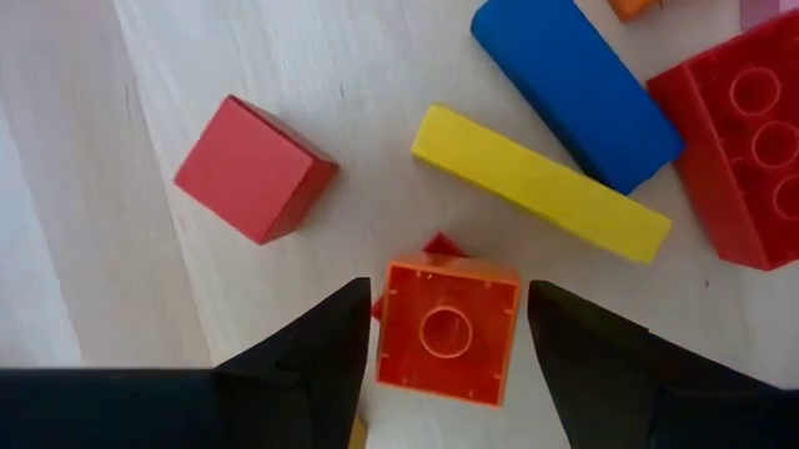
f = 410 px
Along the horizontal axis, is the end effector left of the red block at [256, 172]?
(A) Yes
(B) No
=> B
Does the distance from the fingertips to the yellow bar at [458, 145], in a straight line, come to more than 7 centimetres?
(A) Yes
(B) No
=> B
